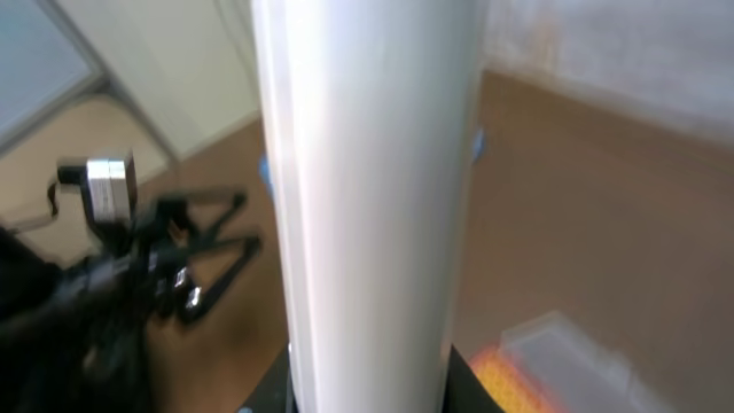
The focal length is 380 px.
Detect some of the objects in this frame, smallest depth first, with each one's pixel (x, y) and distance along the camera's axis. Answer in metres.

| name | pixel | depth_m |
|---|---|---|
| orange object | [512, 389] | 0.288 |
| blue object | [263, 164] | 0.740 |

